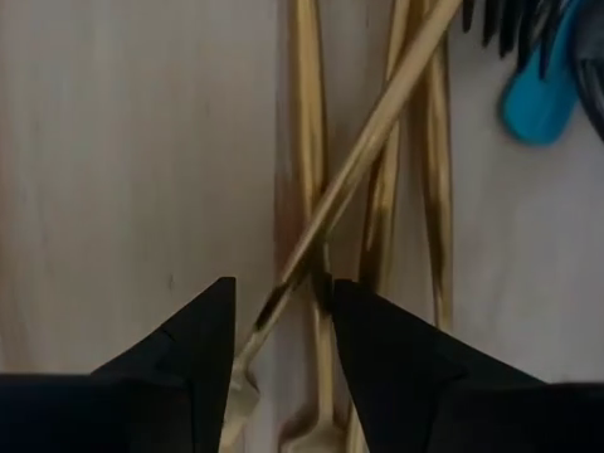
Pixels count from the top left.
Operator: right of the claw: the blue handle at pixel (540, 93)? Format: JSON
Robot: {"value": true}
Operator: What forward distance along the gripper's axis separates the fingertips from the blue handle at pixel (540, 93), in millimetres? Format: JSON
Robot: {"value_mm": 22}
